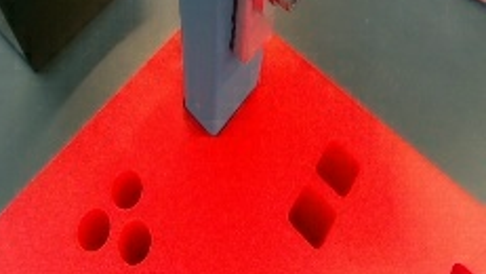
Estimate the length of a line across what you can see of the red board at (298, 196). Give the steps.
True size: about 21.7 cm
Opposite edges: (22, 196), (466, 196)
Size in the image = 466 - 22 = 444 px
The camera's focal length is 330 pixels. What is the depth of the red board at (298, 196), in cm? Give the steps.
Depth = focal length * true size / size in the image = 330 * 21.7 / 444 = 16.1 cm
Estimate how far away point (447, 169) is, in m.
0.220
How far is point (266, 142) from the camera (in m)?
0.173
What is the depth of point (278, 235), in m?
0.152
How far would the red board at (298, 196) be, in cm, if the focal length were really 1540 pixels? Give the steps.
Depth = focal length * true size / size in the image = 1540 * 21.7 / 444 = 75.3 cm
